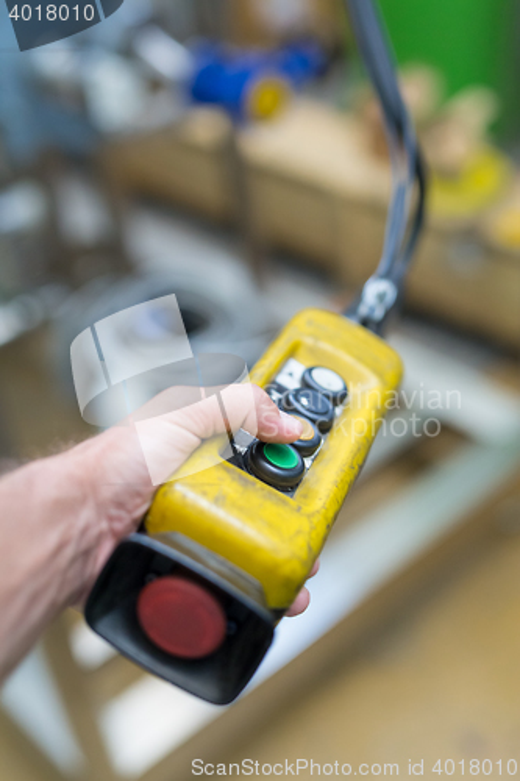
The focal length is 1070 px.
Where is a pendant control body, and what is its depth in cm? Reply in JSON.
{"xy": [249, 516], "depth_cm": 49.8}
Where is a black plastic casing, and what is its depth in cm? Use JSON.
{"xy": [152, 658], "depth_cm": 51.9}
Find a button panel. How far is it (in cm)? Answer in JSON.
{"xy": [309, 410], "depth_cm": 54.8}
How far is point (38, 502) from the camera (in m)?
0.513
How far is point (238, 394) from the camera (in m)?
0.522
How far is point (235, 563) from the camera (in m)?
0.493
